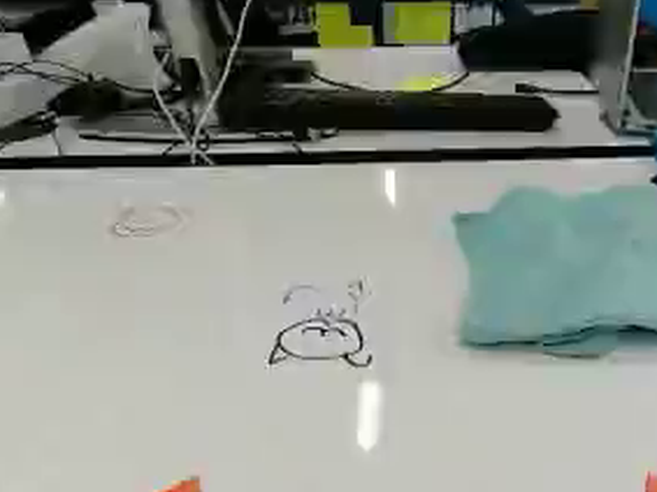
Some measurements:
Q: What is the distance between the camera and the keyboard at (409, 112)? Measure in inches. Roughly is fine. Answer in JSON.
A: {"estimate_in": 30}
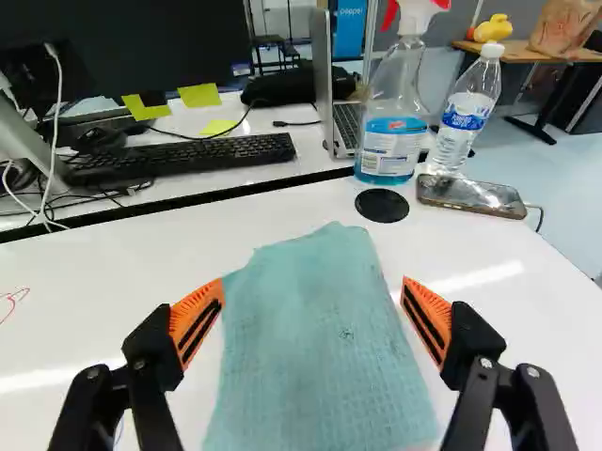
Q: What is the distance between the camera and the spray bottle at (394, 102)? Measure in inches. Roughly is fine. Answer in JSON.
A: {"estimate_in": 13}
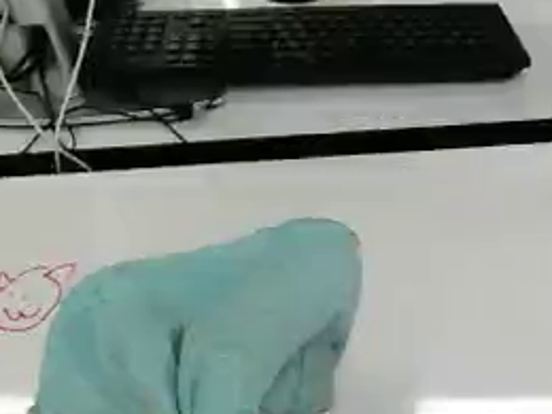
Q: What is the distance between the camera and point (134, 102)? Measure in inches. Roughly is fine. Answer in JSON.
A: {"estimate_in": 21}
